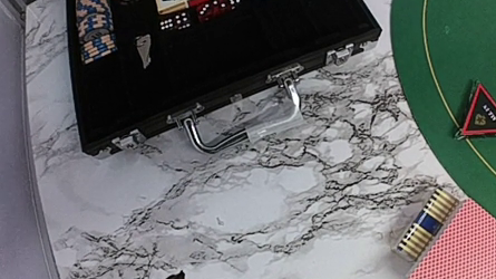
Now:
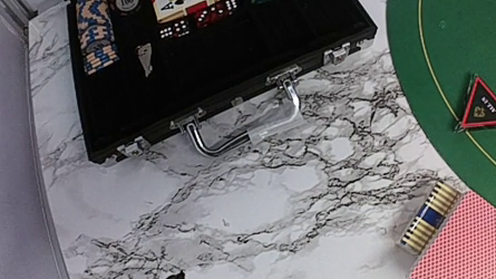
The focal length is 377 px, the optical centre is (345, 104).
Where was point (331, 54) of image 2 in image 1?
[334, 54]
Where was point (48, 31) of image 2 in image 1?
[46, 17]
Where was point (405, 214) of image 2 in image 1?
[402, 220]
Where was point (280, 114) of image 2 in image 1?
[279, 113]
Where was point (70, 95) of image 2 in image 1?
[66, 84]
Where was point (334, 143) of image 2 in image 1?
[334, 145]
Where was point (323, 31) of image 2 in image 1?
[327, 31]
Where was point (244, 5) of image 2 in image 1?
[247, 0]
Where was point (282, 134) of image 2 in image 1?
[281, 133]
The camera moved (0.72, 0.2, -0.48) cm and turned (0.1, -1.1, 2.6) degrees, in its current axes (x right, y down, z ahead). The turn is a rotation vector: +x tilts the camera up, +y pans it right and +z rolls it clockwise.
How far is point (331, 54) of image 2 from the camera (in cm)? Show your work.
Match in image 1: (334, 54)
Lens distortion: small
Without the rotation = (334, 54) rotated by (-0.1, 1.1, -2.6) degrees = (339, 55)
Parallax in x = 339 - 331 = 8 px, too small to triangulate
Estimated depth ~ 34.8 cm
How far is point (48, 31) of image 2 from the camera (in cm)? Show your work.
Match in image 1: (46, 17)
Lens distortion: too large to triangulate
Estimated depth ~ 36.5 cm
